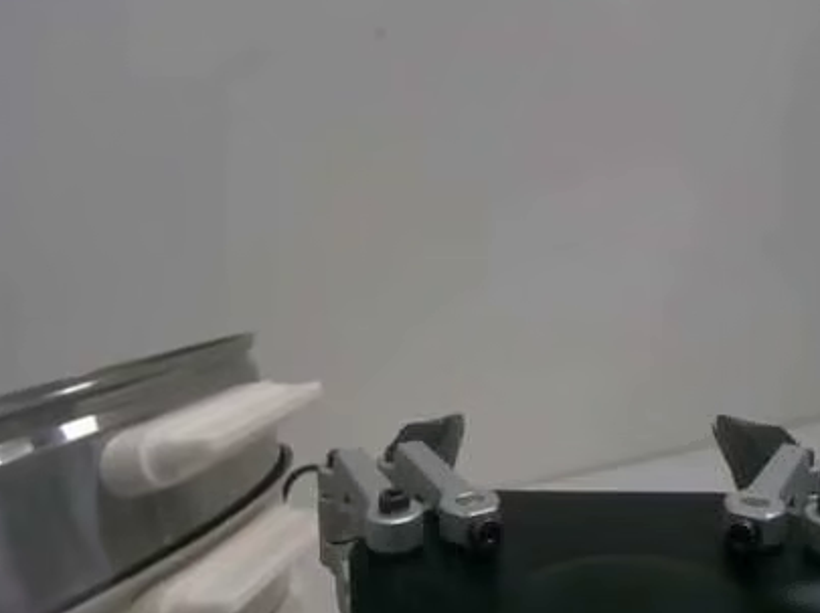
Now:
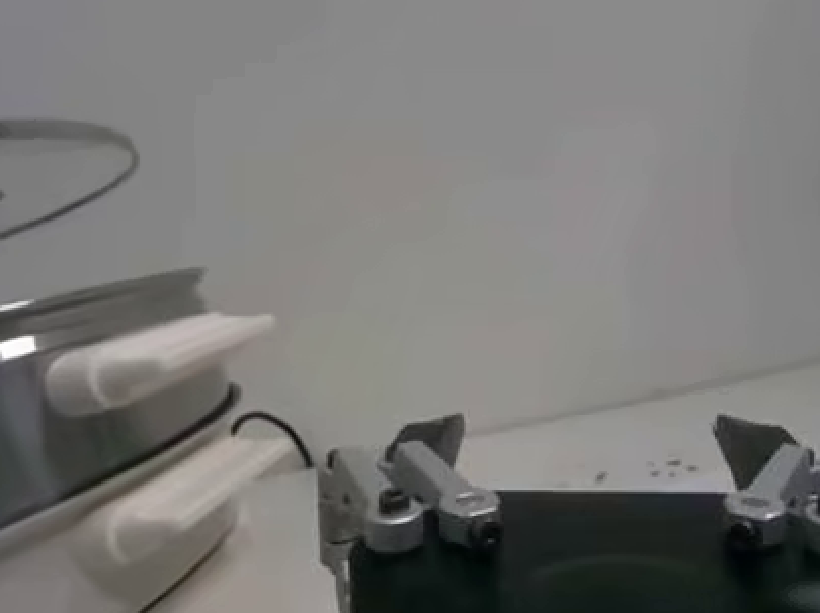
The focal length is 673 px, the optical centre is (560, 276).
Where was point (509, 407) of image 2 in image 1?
[559, 457]
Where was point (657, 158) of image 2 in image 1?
[701, 201]
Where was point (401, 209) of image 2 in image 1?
[447, 261]
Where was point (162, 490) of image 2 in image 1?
[214, 568]
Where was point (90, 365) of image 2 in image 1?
[142, 445]
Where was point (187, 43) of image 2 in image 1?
[241, 110]
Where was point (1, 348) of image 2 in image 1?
[64, 430]
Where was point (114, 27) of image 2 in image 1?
[174, 98]
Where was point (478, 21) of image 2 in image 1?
[517, 74]
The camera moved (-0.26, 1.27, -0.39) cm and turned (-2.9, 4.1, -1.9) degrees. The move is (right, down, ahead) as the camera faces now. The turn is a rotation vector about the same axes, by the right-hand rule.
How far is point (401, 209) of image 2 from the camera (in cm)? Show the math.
Same point in image 1: (447, 261)
Lens distortion: small
Without the rotation = (447, 261) rotated by (2.9, -4.1, 1.9) degrees = (398, 222)
Shift in y = 222 - 209 = 13 px
Pixels from centre = 222 - 276 = -54 px
Depth = (focal length × move down - pixels from centre × move ahead) / shift = (673 × 1.27 - (-54) × (-0.39)) / 13 = (854.71 - 21.06) / 13 = 833.65 / 13 = 64.1 cm
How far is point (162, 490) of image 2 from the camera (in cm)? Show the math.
Same point in image 1: (214, 568)
Lens distortion: small
Without the rotation = (214, 568) rotated by (2.9, -4.1, 1.9) degrees = (149, 527)
Shift in y = 527 - 490 = 37 px
Pixels from centre = 527 - 276 = 251 px
Depth = (focal length × move down - pixels from centre × move ahead) / shift = (673 × 1.27 - 251 × (-0.39)) / 37 = (854.71 - (-97.89)) / 37 = 952.6 / 37 = 25.7 cm
